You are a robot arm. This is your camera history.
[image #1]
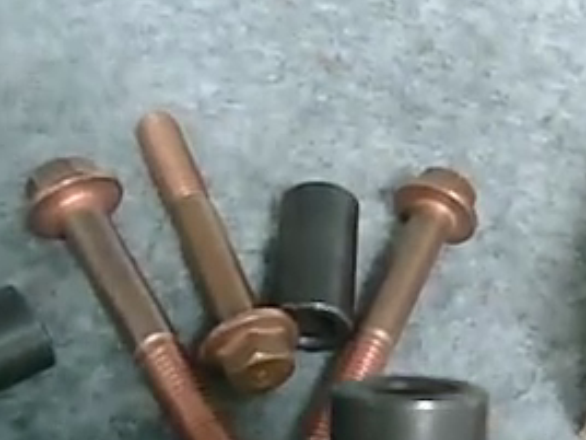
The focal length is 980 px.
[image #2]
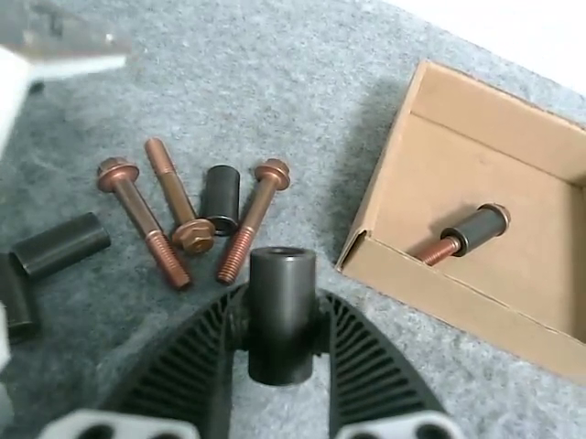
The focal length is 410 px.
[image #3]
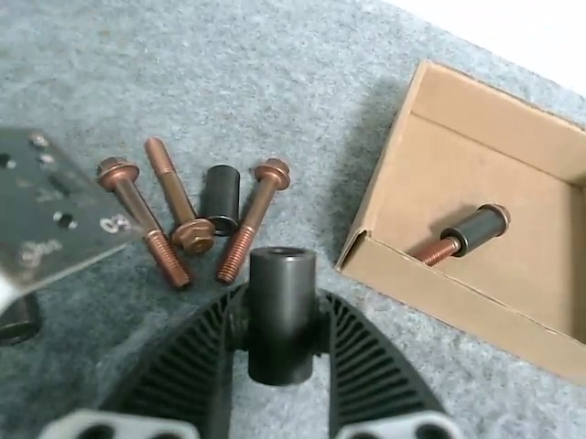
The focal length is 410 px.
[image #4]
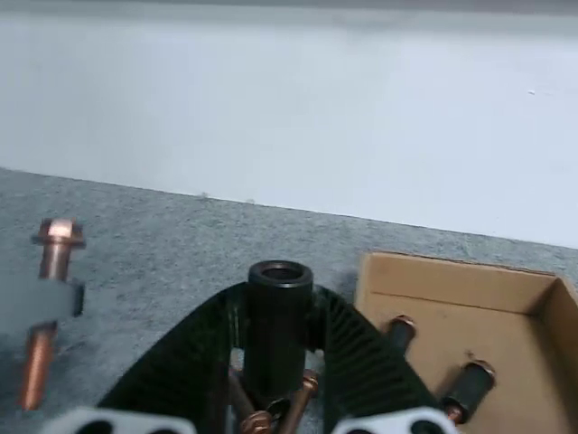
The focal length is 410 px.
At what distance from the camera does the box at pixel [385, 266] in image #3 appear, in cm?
18.8 cm
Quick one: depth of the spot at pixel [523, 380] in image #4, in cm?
26.7 cm
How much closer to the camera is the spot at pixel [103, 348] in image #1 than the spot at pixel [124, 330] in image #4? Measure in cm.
9.8 cm
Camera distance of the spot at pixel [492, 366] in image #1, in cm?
20.6 cm
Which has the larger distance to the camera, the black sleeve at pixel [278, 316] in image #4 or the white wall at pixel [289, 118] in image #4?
the white wall
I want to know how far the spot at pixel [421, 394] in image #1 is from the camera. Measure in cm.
11.5 cm
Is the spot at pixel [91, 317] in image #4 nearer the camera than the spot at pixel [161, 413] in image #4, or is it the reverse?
the spot at pixel [161, 413] in image #4
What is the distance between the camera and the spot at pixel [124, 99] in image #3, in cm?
23.8 cm
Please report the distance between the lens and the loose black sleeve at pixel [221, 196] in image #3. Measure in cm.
20.2 cm
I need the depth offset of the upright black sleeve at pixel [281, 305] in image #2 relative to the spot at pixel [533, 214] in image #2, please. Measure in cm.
-14.9 cm
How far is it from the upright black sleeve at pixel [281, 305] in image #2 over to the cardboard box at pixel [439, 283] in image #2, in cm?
9.5 cm
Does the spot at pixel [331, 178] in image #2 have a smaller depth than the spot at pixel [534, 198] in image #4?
yes
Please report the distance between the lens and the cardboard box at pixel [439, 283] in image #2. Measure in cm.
18.3 cm
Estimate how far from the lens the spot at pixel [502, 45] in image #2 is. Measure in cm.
36.8 cm
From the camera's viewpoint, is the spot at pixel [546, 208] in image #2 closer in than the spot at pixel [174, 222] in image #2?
no
